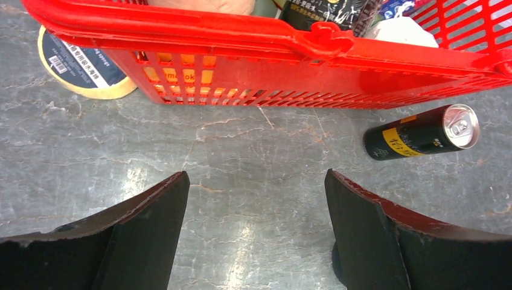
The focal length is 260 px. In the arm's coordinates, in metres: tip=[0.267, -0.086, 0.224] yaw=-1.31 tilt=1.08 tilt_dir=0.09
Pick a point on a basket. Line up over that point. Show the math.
Basket: pixel (182, 31)
Spot straight below the gripper: (210, 186)
Offset right in the image: about -0.046 m
Offset up in the image: about 0.066 m
Image right, in the arm's axes = (cos(yaw), sin(yaw)) = (cos(-1.31), sin(-1.31)) = (0.258, -0.966)
Image up, in the arm's axes = (-sin(yaw), cos(yaw)) = (0.966, 0.258)
Move = offset right * image right + offset up * image up = -0.046 * (0.258, -0.966) + 0.066 * (0.966, 0.258) = (0.052, 0.061) m
Target = tip + move = (0.267, -0.086) + (0.052, 0.061) = (0.319, -0.025) m
Length of the move = sqrt(0.052^2 + 0.061^2) = 0.080 m
Lined up before moving (within 0.02 m)? 0.080 >= 0.02, so no
